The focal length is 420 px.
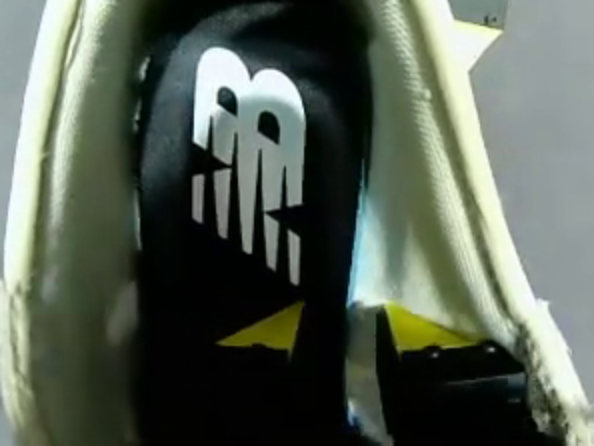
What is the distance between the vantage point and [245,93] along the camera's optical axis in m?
0.105

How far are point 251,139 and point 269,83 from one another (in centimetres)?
1.5

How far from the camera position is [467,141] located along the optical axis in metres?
0.070

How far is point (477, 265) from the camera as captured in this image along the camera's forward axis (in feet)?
0.251

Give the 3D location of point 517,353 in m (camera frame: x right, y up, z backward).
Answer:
(0.042, -0.027, -0.073)

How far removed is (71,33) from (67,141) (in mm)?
20

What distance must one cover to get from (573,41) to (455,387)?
15.6cm

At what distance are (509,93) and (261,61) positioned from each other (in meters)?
0.099

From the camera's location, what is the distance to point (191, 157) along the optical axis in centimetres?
10.9

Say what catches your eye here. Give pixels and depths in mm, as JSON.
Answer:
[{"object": "black insole", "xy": [241, 175], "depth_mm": 111}]

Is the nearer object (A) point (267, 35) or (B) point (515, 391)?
(B) point (515, 391)

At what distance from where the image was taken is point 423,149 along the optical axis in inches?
3.01

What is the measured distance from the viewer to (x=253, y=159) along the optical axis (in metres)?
0.110

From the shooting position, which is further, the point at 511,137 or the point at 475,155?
the point at 511,137

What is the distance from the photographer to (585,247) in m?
0.152

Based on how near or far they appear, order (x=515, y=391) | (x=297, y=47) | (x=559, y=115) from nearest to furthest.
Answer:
(x=515, y=391)
(x=297, y=47)
(x=559, y=115)

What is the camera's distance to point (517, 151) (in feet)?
0.478

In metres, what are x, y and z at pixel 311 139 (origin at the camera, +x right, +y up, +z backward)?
(0.003, 0.021, -0.107)
